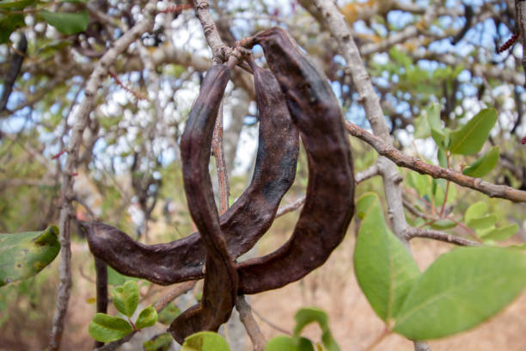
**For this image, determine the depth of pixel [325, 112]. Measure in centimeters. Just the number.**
25.4

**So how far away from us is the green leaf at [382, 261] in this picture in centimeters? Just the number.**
24.5

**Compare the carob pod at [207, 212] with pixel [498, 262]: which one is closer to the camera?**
pixel [498, 262]

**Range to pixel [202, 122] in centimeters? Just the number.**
26.2

